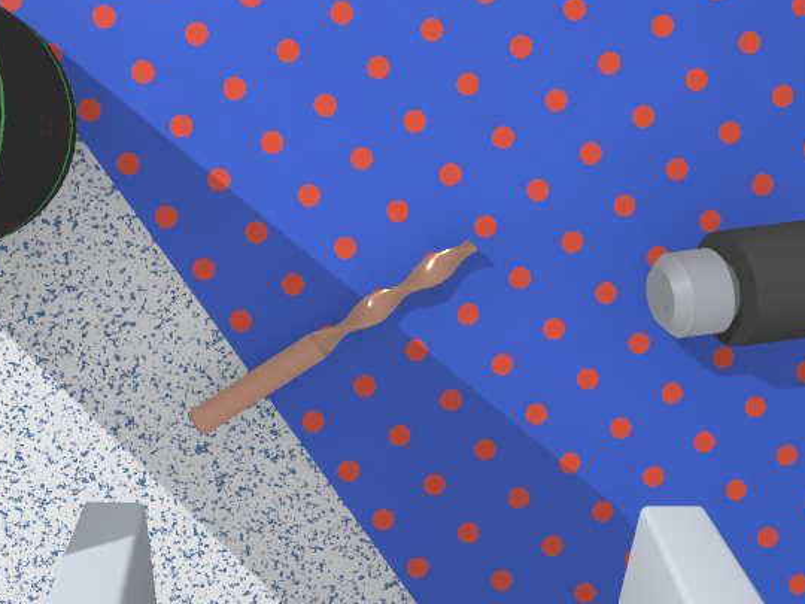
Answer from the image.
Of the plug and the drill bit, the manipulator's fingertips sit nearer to the drill bit.
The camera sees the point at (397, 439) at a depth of 0.20 m.
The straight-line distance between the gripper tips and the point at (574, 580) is 0.12 m.
